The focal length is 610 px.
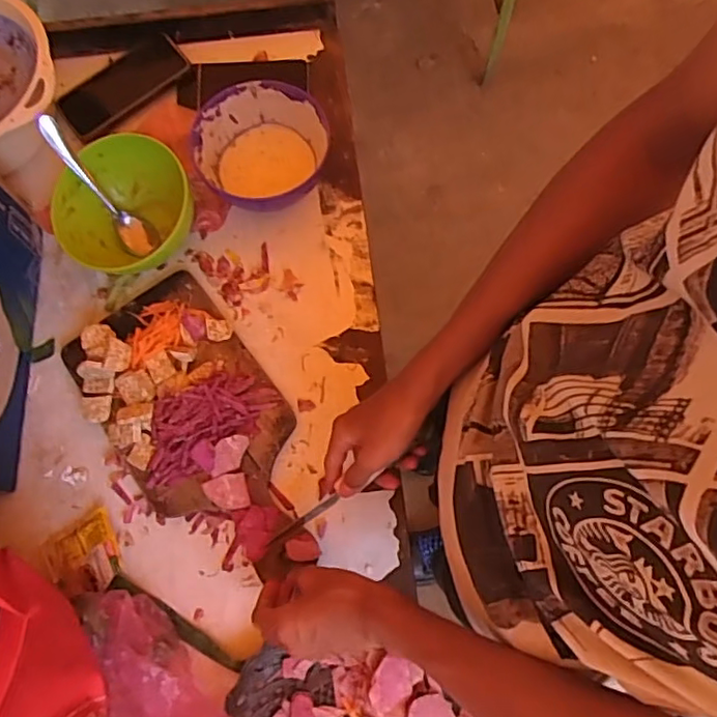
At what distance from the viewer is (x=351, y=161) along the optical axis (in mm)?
741

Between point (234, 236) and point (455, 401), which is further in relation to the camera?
point (234, 236)

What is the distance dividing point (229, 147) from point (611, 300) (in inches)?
20.48

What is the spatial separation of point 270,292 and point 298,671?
386mm

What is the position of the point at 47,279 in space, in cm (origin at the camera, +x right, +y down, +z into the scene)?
(-35.0, -8.9, 68.9)

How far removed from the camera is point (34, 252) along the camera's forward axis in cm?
68.7

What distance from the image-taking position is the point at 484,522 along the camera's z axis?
1.287ft

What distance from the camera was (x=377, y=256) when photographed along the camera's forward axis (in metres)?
1.422

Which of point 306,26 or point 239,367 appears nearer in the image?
point 239,367

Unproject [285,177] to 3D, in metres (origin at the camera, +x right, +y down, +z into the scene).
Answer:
(-0.087, -0.215, 0.729)

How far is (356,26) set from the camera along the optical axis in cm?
161.0

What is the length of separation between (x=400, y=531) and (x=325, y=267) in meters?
0.299

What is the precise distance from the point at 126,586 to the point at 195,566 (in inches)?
2.54

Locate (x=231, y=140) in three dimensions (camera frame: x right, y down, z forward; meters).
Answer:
(-0.149, -0.256, 0.721)

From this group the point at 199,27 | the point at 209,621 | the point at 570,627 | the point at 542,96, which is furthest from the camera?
the point at 542,96

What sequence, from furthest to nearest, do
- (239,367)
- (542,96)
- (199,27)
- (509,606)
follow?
(542,96), (199,27), (239,367), (509,606)

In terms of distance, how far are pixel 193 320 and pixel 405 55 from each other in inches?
49.43

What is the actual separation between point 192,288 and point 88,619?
0.342 meters

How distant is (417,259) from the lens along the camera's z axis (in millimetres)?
1434

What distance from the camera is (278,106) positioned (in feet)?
2.317

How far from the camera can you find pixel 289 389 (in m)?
0.654

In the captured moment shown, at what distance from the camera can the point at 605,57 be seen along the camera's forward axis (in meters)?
1.654

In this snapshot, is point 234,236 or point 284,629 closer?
point 284,629
